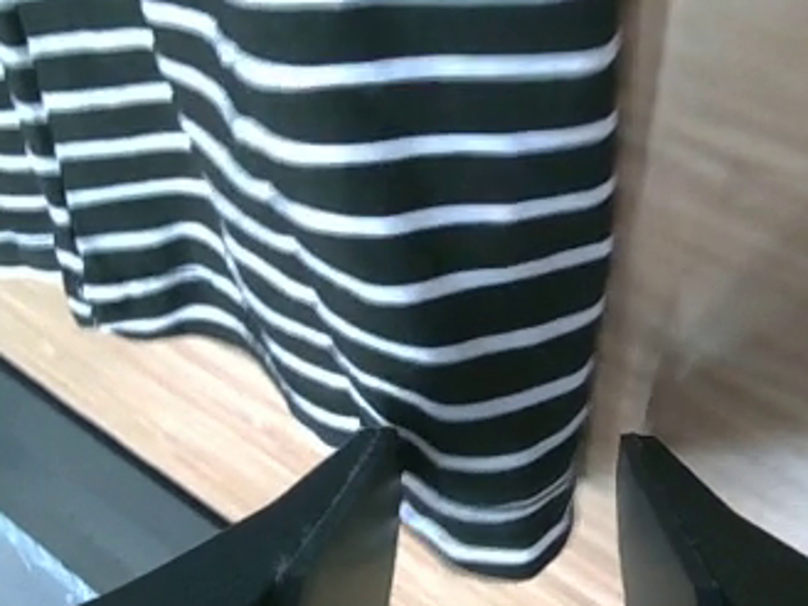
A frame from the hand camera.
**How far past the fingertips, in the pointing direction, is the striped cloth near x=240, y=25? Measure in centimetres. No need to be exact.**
2

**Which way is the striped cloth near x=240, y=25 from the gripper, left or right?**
left

